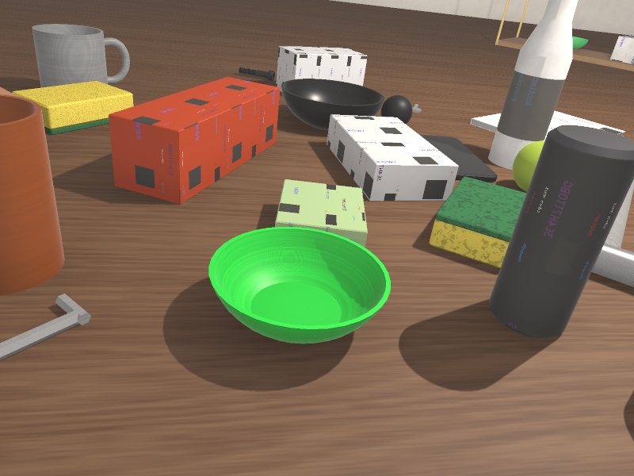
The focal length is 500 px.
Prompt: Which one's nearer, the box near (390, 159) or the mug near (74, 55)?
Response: box

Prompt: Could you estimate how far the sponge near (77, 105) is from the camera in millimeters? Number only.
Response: 571

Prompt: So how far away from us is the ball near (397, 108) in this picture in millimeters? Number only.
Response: 715

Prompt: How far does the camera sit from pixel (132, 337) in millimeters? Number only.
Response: 294

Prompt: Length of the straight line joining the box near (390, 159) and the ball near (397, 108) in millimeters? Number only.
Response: 243

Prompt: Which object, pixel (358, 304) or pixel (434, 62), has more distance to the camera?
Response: pixel (434, 62)

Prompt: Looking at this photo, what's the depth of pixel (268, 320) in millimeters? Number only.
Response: 269

